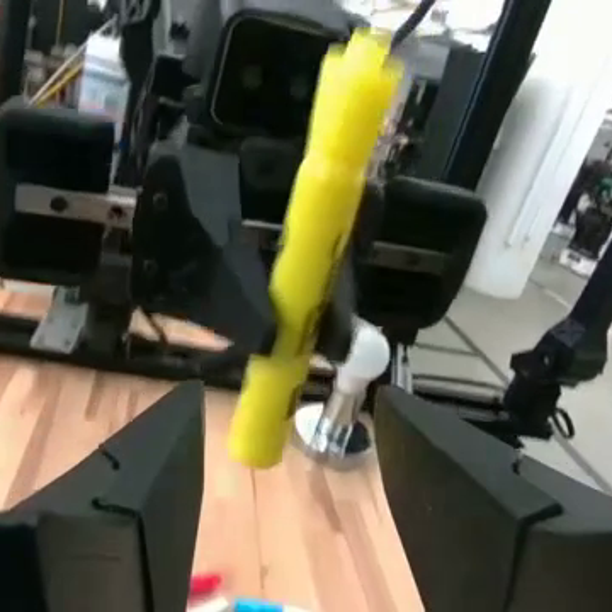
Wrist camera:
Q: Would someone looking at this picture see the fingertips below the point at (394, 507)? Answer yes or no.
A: no
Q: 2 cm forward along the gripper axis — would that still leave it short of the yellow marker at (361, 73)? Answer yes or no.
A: yes
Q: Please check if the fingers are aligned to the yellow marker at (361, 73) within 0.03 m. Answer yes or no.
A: no
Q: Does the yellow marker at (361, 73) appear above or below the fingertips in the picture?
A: above
